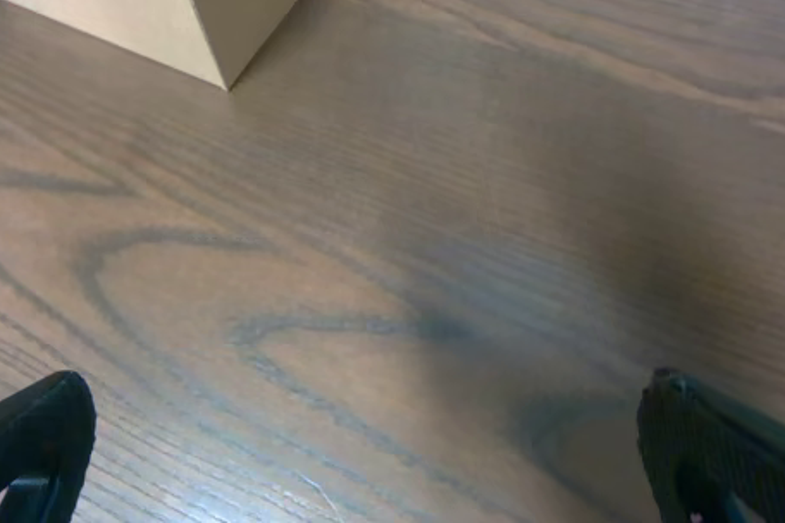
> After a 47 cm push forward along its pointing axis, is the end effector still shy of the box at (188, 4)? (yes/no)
no
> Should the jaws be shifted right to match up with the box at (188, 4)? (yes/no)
no
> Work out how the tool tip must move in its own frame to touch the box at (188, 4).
8.7 cm to the left; 5.0 cm up; 22.1 cm forward
